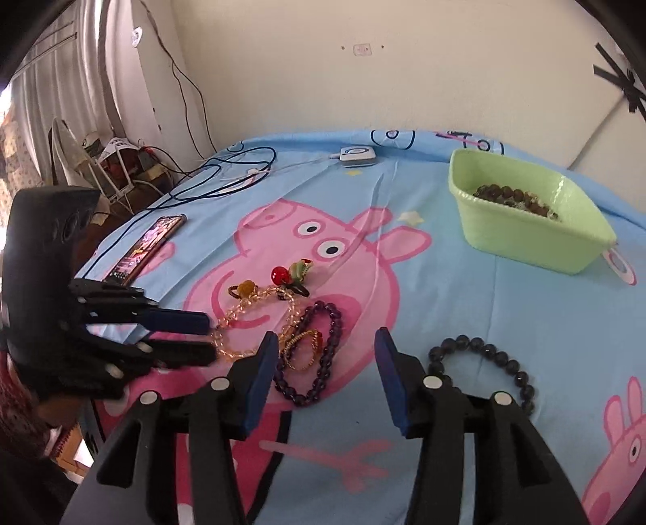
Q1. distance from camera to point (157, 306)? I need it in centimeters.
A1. Roughly 15.8 cm.

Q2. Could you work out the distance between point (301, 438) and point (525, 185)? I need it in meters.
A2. They're about 0.355 m apart.

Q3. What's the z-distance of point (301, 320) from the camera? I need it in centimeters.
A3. That's 16.8 cm.

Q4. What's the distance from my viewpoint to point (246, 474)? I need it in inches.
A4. It's 3.9 in away.

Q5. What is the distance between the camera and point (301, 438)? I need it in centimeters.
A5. I'd estimate 11.2 cm.

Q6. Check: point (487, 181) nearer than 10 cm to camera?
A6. Nope.

